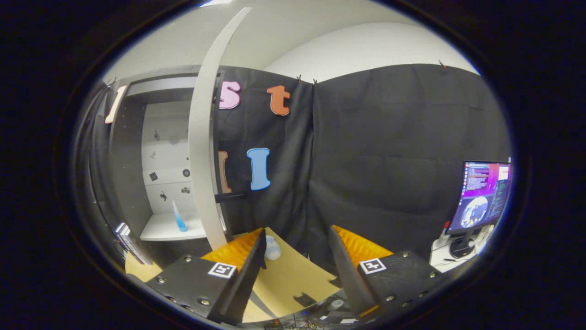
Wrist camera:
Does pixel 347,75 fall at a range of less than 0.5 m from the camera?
no

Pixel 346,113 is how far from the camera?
The depth is 0.971 m.

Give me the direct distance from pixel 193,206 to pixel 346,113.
Close to 1.152 m.

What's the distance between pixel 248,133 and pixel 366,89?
Just about 0.886 m.

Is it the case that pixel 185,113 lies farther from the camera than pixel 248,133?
no

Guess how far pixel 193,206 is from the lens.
Approximately 0.577 m.

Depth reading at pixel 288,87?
Close to 1.070 m.

